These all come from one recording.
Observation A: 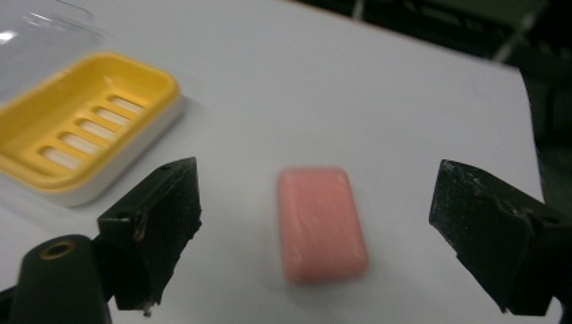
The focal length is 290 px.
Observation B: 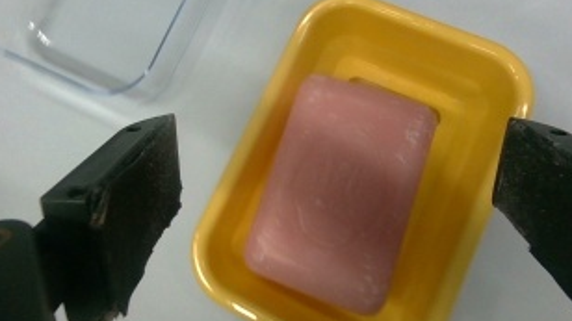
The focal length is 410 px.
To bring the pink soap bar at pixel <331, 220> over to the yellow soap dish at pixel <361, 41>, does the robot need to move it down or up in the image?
Up.

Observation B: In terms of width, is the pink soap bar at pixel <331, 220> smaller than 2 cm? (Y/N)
N.

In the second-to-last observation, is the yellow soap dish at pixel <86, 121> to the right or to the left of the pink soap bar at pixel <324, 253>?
Left.

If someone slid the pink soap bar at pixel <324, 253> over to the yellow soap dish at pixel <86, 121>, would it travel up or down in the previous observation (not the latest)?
Up.

